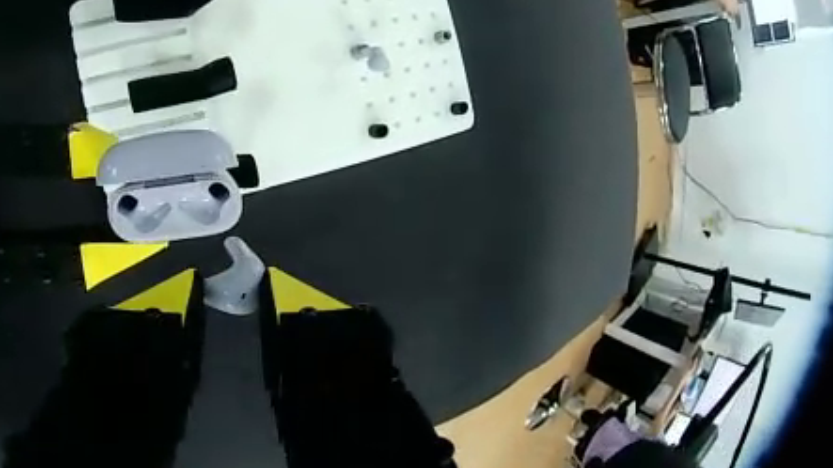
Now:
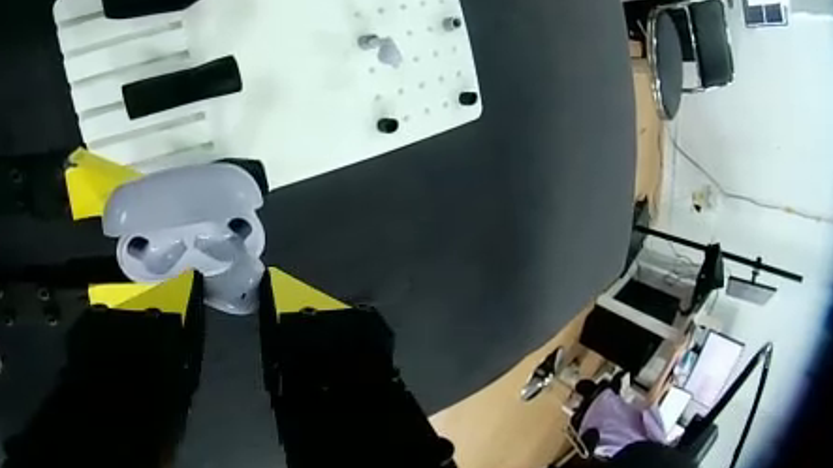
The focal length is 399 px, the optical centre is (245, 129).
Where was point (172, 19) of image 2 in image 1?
[177, 26]
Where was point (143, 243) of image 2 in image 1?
[133, 202]
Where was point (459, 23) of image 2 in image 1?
[450, 36]
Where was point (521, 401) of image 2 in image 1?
[526, 430]
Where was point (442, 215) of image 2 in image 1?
[435, 223]
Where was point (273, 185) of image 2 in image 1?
[266, 182]
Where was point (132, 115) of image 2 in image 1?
[136, 110]
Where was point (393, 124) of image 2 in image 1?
[384, 130]
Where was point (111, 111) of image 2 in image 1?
[119, 107]
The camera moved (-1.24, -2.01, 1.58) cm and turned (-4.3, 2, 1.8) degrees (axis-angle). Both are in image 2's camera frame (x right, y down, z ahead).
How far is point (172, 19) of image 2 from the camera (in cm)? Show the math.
Match in image 1: (177, 26)
Lens distortion: small
Without the rotation = (177, 26) rotated by (4.3, -2, -1.8) degrees = (157, -5)
Shift in y = -5 - 19 = -24 px
Pixels from centre = -5 - 129 = -134 px
Depth = (focal length × move down - pixels from centre × move ahead) / shift = (399 × (-2.01) - (-134) × 1.58) / (-24) = (-801.99 - (-211.72)) / (-24) = -590.27 / (-24) = 24.6 cm
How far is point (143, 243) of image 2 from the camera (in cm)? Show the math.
Match in image 1: (133, 202)
Lens distortion: small
Without the rotation = (133, 202) rotated by (4.3, -2, -1.8) degrees = (121, 176)
Shift in y = 176 - 243 = -67 px
Pixels from centre = 176 - 129 = 47 px
Depth = (focal length × move down - pixels from centre × move ahead) / shift = (399 × (-2.01) - 47 × 1.58) / (-67) = (-801.99 - 74.26) / (-67) = -876.25 / (-67) = 13.1 cm
